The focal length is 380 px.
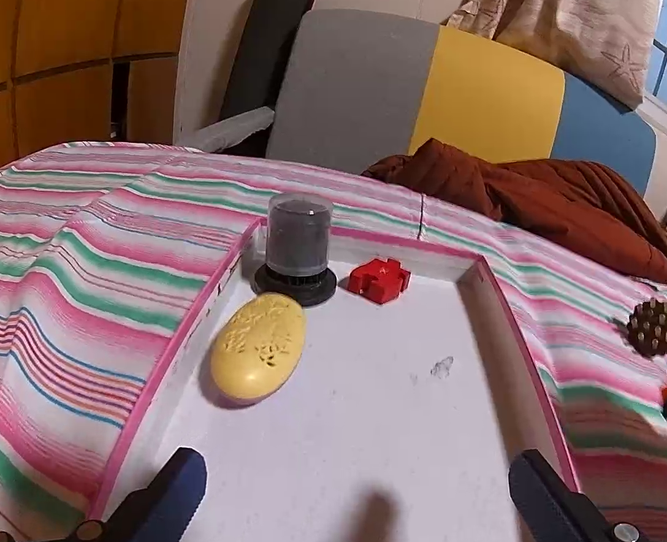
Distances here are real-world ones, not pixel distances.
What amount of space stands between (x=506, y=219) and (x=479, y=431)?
16.05 inches

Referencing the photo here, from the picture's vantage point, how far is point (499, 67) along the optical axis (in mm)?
861

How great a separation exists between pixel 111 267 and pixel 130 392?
139 mm

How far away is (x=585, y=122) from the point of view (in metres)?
0.85

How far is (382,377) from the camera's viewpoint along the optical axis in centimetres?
20.4

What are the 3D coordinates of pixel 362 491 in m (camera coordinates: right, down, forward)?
(0.012, 0.095, 0.142)

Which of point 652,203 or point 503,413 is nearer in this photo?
point 503,413

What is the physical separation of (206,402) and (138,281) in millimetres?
131

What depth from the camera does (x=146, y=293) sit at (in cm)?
24.6

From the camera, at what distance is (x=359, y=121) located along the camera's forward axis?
3.153ft

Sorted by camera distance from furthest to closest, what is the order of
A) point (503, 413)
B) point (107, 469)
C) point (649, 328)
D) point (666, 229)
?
point (666, 229) > point (649, 328) > point (503, 413) > point (107, 469)

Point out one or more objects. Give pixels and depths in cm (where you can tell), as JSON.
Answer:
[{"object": "yellow oval case", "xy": [259, 355], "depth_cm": 17.2}, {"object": "tray", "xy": [360, 416], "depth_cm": 17.9}, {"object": "brown blanket", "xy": [544, 189]}, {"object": "bedsheet", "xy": [54, 293], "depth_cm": 21.4}]

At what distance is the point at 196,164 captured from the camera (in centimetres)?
47.8

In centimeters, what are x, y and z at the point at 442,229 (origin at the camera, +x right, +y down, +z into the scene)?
(11.9, -4.9, 40.5)

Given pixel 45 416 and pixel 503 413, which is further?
pixel 503 413

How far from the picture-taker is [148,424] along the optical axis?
0.456 ft

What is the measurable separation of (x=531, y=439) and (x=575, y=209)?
1.488 feet

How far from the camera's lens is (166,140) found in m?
1.30
